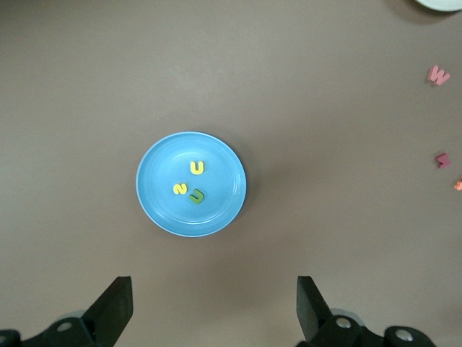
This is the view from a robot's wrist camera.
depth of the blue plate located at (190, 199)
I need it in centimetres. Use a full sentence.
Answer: From the viewpoint of this photo, the blue plate located at (190, 199) is 52.5 centimetres away.
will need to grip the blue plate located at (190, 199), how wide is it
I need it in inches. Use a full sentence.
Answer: The true width of the blue plate located at (190, 199) is 7.7 inches.
